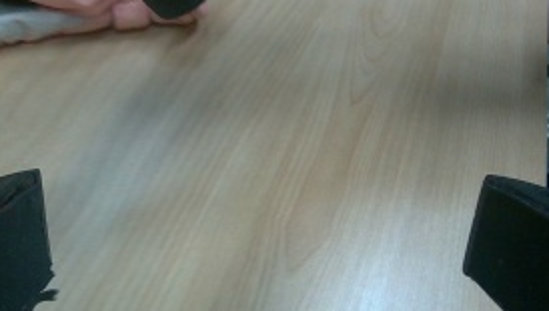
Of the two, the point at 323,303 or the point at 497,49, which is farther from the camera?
the point at 497,49

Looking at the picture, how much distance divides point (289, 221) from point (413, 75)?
15.7cm

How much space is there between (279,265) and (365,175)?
80 mm

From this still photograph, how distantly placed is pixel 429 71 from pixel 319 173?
132 millimetres

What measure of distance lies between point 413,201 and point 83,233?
182mm

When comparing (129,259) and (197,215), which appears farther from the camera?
(197,215)

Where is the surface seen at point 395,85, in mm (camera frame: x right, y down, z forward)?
(82, -48, 315)

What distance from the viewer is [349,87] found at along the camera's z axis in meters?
0.304

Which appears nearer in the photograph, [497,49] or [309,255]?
[309,255]

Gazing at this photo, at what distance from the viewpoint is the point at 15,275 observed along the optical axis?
68mm

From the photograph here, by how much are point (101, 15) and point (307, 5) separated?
0.159 m

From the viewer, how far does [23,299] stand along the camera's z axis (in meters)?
0.070

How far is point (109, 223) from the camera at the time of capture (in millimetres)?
210

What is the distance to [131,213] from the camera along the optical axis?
0.215 metres

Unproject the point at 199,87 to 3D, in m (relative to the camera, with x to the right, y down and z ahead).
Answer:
(-0.048, -0.043, 0.276)

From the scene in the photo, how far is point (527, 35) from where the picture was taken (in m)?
0.382

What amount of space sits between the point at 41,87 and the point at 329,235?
0.623ft

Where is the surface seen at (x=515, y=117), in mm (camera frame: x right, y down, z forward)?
(163, -25, 321)

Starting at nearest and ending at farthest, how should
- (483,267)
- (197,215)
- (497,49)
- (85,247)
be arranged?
(483,267), (85,247), (197,215), (497,49)

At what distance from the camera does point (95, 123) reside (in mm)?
242

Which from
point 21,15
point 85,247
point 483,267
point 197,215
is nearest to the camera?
point 483,267

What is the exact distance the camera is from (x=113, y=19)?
0.895 feet

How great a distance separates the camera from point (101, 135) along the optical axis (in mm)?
238
